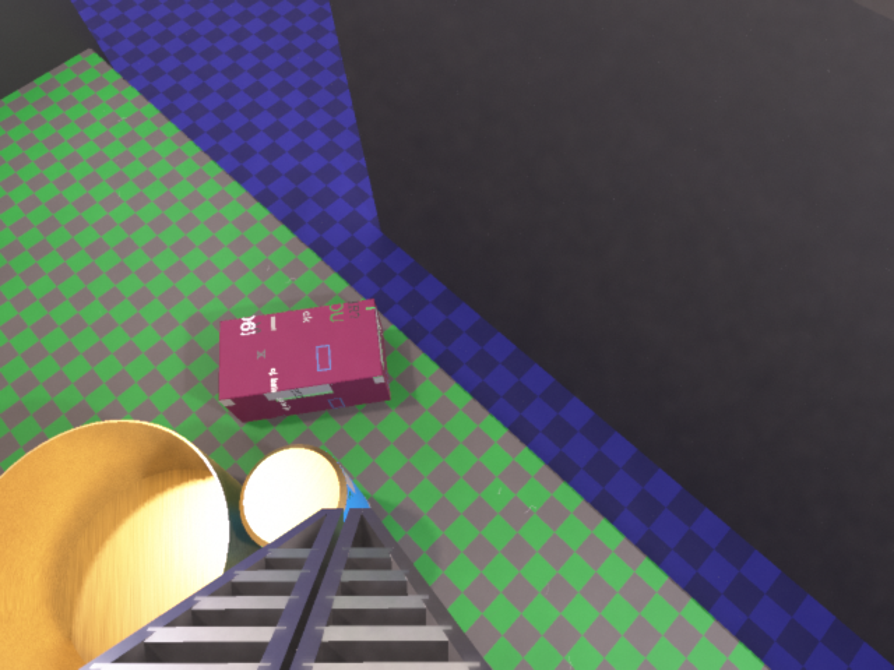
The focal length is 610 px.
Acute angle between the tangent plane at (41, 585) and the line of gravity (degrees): 4
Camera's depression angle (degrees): 64
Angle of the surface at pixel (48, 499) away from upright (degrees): 3
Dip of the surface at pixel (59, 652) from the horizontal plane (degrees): 86
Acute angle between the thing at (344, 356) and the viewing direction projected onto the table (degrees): 86
